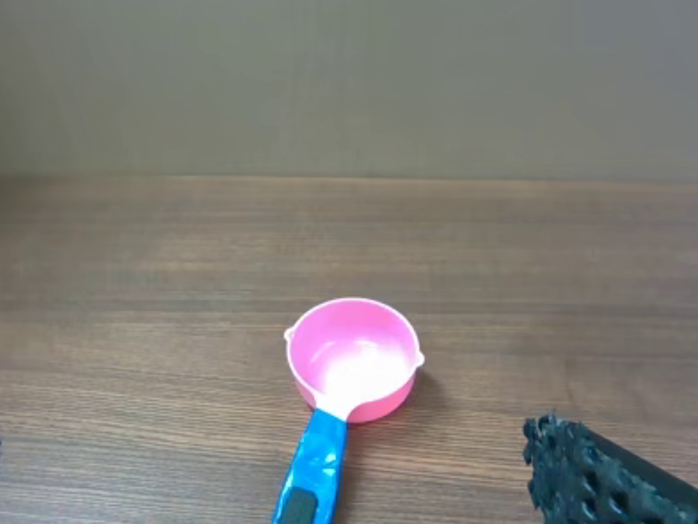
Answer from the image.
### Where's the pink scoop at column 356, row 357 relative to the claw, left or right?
The pink scoop at column 356, row 357? right.

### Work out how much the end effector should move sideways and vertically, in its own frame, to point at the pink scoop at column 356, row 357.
You'd move 0.049 m right and 0.144 m down.

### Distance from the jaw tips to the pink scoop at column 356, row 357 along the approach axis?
That'd be 0.213 m.

